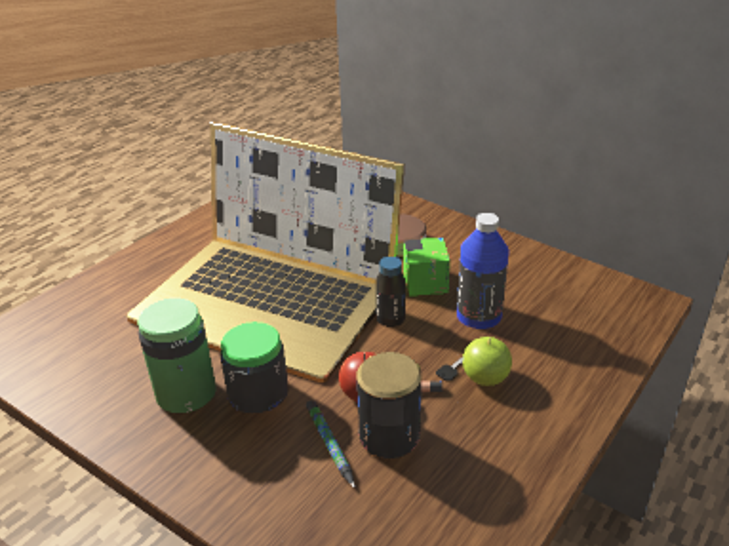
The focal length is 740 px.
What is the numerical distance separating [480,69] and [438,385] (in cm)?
64.1

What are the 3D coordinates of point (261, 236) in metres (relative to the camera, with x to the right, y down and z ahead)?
(-0.161, -0.057, 1.204)

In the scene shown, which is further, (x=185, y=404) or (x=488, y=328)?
(x=488, y=328)

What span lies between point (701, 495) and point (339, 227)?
1.17m

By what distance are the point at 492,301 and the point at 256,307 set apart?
0.34 meters

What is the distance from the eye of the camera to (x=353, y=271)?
3.780 feet

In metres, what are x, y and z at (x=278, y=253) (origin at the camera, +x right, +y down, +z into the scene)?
(-0.134, -0.030, 1.202)

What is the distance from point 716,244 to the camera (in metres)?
1.20

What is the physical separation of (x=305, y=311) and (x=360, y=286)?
97 millimetres

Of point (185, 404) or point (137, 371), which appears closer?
point (185, 404)

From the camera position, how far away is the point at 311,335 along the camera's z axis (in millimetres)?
1052

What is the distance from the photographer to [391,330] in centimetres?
107.5

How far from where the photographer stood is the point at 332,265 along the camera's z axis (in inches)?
45.88

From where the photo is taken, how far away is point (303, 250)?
1.18 metres

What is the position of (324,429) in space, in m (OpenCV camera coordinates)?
(-0.047, 0.189, 0.912)

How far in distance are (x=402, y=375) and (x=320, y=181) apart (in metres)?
0.39

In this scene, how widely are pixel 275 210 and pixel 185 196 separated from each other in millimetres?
1765

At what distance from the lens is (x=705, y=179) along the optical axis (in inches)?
45.63

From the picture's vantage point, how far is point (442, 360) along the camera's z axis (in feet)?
3.35

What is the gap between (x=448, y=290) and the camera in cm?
113.6
